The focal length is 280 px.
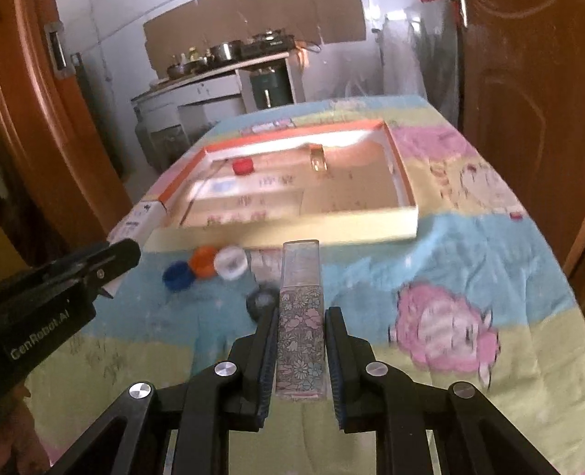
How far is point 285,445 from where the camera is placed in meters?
0.132

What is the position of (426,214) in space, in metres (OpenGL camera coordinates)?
(0.128, 0.023, -0.252)

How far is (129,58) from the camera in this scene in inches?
75.04

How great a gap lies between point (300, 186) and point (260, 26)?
206.7 centimetres

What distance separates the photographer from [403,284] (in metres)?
0.202

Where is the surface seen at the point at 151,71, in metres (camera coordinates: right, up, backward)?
(-1.265, 1.476, -1.988)

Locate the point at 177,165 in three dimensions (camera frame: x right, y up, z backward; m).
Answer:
(-0.223, 0.138, -0.508)

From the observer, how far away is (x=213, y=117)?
6.554 feet

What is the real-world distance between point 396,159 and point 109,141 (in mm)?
2978

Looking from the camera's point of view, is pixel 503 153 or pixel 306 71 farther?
pixel 306 71

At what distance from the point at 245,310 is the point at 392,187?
20.2 cm

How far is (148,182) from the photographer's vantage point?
224.5 cm

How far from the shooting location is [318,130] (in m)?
0.406

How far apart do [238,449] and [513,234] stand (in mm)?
284

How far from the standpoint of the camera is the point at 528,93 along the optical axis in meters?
0.439

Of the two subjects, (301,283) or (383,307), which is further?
(383,307)

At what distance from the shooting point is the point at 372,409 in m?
0.061

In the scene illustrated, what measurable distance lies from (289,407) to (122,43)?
295.9 cm

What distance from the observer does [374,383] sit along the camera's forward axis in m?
0.066

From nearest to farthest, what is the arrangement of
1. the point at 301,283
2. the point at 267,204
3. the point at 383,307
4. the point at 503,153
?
the point at 301,283
the point at 383,307
the point at 267,204
the point at 503,153

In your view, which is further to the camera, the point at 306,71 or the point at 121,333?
the point at 306,71

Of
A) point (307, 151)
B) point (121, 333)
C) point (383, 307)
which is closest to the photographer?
point (383, 307)

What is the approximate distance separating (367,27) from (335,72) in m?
0.449
